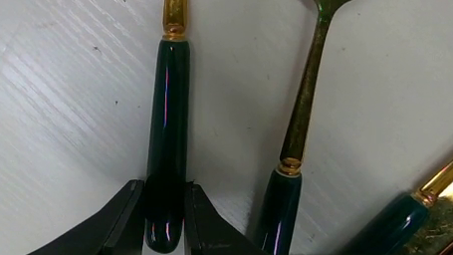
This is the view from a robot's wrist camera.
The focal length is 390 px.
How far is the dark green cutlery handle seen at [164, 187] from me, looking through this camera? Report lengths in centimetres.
14.1cm.
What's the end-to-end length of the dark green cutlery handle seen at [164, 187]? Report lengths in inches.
3.1in.
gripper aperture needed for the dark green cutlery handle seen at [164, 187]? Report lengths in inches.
0.5in.
